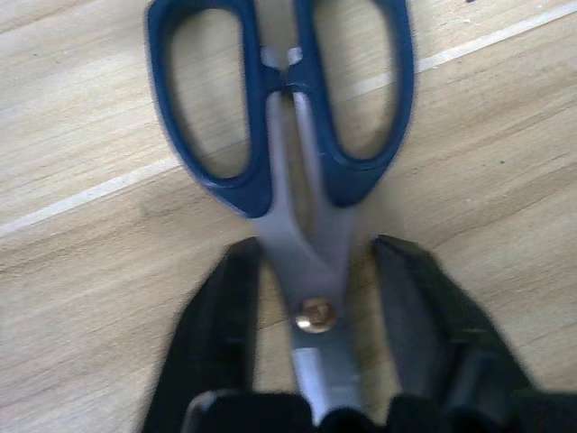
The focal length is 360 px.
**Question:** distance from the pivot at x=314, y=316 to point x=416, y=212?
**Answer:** 4.5 centimetres

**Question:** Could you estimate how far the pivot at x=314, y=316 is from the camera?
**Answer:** 9.9 centimetres

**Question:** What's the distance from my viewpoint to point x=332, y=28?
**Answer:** 11.6 centimetres

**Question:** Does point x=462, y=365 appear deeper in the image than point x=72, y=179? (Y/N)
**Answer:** N

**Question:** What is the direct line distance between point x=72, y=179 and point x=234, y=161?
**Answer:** 5.3 centimetres

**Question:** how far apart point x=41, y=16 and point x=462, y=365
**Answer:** 16.0 centimetres

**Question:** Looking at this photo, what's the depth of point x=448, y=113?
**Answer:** 11.4 centimetres

